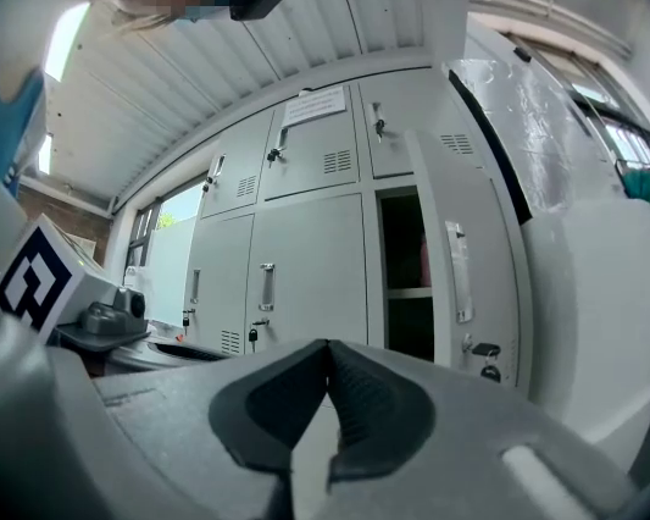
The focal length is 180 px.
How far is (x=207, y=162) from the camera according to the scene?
1.876m

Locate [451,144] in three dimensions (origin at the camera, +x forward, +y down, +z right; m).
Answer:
(0.328, -0.264, 0.294)

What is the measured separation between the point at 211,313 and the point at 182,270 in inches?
72.05

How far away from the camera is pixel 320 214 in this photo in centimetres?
41.0

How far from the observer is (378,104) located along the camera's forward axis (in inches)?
16.21

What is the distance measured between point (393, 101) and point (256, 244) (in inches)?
21.83

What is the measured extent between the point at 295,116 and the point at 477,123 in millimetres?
542

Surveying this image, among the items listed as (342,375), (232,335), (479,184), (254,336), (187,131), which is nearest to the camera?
(342,375)

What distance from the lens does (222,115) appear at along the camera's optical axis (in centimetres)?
143.1

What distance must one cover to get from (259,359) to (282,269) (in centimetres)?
34.3

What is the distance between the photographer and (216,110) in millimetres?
1432

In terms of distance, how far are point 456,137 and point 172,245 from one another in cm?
279.3

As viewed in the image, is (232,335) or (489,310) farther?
(232,335)

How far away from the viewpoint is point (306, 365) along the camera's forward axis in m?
0.091

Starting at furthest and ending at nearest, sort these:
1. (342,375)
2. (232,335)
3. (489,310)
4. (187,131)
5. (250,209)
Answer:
1. (187,131)
2. (250,209)
3. (232,335)
4. (489,310)
5. (342,375)

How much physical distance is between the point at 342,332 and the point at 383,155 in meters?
0.399

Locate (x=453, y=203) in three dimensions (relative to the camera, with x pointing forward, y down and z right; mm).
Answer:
(190, -67, 156)

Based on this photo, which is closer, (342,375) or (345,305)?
(342,375)

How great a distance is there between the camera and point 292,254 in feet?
1.360

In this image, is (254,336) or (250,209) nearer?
(254,336)

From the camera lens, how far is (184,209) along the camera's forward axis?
2113 millimetres

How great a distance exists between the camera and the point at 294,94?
47.86 inches

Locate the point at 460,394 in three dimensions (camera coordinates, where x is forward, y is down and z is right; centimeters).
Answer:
(4.5, 4.6, 4.4)
